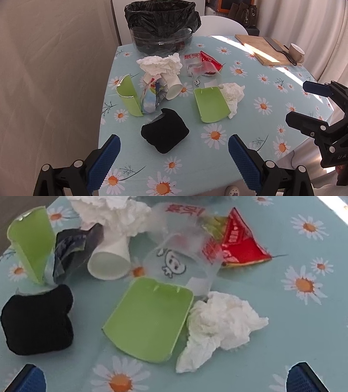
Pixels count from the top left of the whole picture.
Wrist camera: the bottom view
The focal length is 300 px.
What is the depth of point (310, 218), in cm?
46.5
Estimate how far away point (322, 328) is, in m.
0.320
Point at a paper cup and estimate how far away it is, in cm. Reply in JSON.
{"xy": [109, 258], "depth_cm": 35.3}
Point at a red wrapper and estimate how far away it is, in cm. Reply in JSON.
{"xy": [239, 241], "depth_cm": 41.0}
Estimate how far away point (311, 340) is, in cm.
31.1
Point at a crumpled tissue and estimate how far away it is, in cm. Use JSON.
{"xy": [219, 329], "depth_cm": 29.4}
